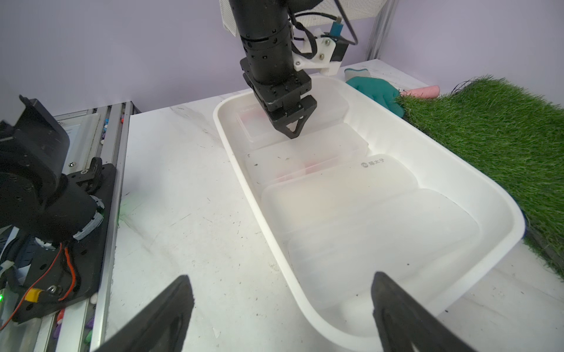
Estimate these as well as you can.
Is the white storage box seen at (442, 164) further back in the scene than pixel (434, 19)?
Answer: No.
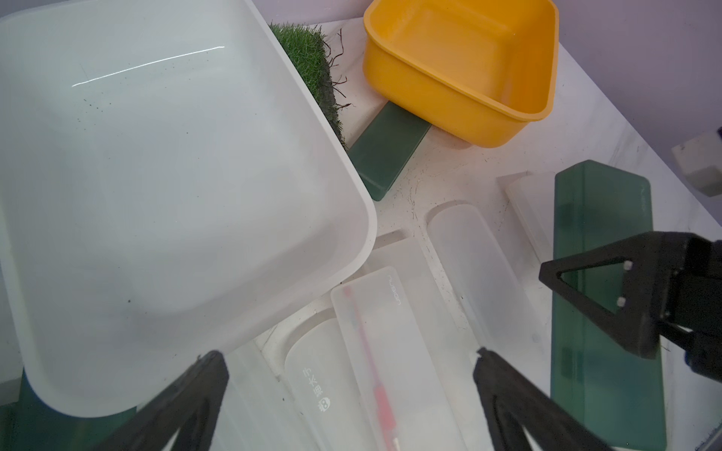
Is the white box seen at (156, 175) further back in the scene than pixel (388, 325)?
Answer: Yes.
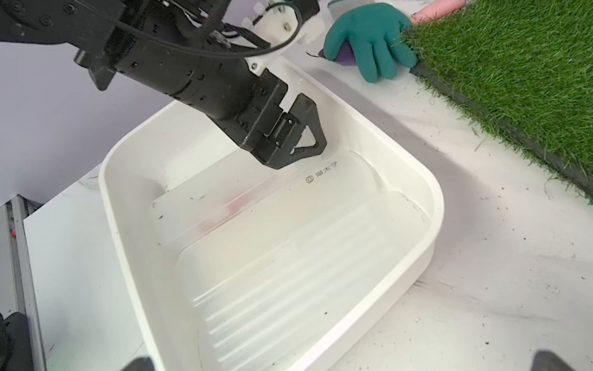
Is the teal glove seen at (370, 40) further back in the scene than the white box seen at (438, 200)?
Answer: Yes.
